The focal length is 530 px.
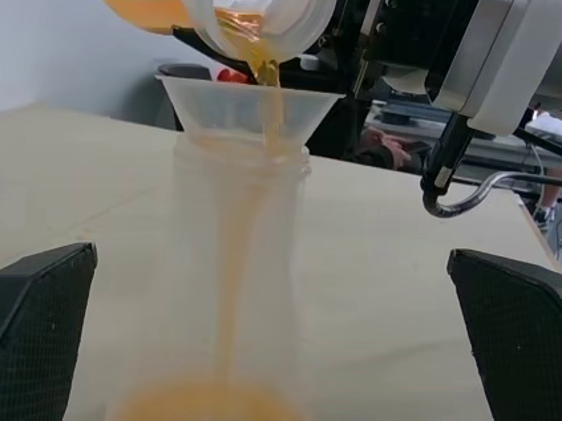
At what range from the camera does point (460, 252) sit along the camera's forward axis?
0.341ft

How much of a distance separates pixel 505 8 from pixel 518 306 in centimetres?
12.7

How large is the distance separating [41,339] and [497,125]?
17.0 cm

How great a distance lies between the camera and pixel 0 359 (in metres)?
0.059

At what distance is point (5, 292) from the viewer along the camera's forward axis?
0.068m

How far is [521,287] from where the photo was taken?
0.081 m

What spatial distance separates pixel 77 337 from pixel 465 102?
0.156 metres

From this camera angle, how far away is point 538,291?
0.254ft

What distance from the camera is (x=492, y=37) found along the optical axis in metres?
0.179

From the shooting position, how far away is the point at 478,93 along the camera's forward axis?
0.188 m

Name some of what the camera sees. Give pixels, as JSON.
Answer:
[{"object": "clear funnel", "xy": [249, 110]}]

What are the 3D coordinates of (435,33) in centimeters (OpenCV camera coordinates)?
(5.2, -6.0, 18.4)

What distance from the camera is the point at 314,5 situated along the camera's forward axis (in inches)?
6.24

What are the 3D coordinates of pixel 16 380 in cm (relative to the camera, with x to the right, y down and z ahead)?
(-3.3, 2.1, 6.2)
